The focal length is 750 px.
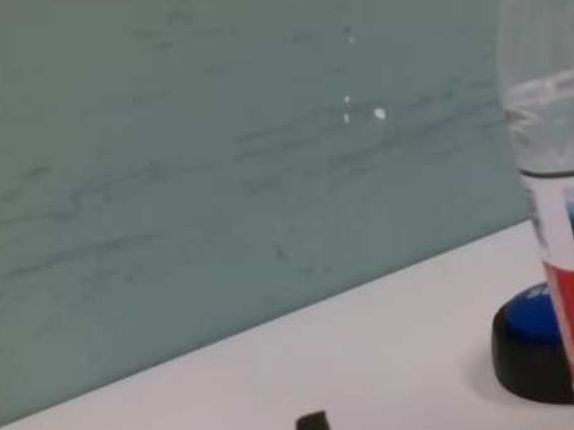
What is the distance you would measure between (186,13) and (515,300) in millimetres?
301

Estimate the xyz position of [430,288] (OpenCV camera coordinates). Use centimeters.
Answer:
(10.5, 5.3, 54.3)

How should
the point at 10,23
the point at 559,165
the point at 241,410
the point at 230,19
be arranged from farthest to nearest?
the point at 230,19 → the point at 10,23 → the point at 241,410 → the point at 559,165

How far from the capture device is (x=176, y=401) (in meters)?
0.487

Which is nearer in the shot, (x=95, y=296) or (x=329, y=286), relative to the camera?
(x=95, y=296)

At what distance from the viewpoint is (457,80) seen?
0.590 m

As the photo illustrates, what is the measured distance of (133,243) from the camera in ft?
1.792

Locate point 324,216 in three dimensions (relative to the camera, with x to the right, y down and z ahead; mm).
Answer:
(29, 1, 580)

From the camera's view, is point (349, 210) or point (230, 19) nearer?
point (230, 19)

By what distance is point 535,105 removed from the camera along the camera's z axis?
0.256 metres

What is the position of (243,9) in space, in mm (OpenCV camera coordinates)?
(-31, -144, 542)

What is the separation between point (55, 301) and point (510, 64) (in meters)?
0.385

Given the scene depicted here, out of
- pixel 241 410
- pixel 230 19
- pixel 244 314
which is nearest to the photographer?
pixel 241 410

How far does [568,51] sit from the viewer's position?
247mm

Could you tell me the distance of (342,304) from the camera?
1.854 ft

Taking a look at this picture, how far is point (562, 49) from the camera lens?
24.8 centimetres

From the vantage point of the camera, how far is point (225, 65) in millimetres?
545

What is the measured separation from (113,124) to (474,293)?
0.275 meters

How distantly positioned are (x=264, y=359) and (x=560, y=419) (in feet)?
0.732

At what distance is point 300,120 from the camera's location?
1.851ft

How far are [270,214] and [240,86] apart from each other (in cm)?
9.6

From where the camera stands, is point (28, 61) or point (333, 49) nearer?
point (28, 61)

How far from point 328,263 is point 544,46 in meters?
0.351
